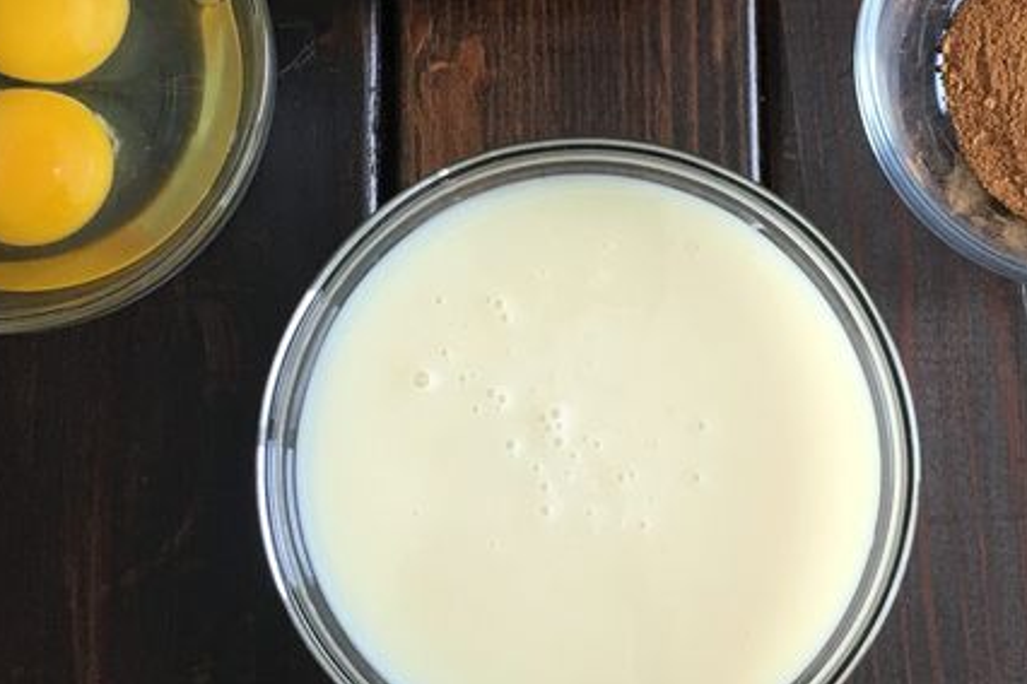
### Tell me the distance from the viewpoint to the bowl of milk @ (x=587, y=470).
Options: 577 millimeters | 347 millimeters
577 millimeters

